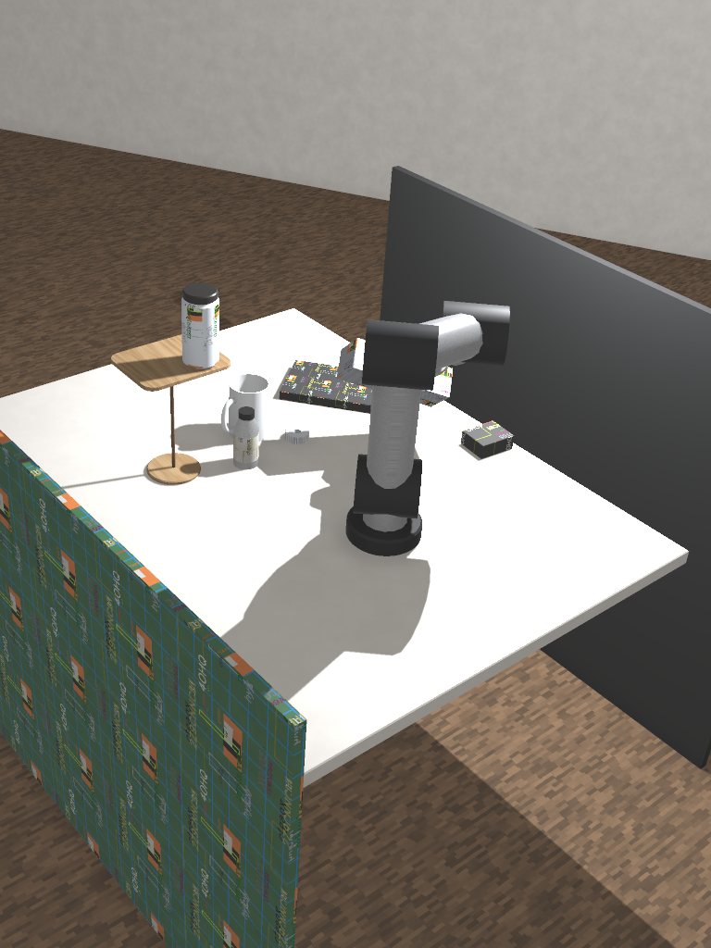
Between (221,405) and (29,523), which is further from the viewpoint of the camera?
(221,405)

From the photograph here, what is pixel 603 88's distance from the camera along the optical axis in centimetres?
494.1

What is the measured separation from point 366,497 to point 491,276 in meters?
0.90

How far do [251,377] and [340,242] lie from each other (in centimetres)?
281.9

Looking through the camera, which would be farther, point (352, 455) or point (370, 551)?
point (352, 455)

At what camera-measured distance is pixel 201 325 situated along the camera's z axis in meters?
2.07

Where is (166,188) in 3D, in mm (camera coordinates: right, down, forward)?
(-851, -1284, 5460)

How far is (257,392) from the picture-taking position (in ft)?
7.59

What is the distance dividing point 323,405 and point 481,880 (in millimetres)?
1015

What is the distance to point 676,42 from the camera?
4760 mm

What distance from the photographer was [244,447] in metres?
2.26

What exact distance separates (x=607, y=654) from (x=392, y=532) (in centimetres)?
97.4

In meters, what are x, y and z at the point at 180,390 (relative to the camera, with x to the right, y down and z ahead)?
(-0.364, -0.174, 2.522)

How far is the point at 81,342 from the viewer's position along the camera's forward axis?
13.839 ft

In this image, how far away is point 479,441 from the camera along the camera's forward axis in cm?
236.8

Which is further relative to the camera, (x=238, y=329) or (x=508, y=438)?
(x=238, y=329)

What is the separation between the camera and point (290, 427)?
2.40 m
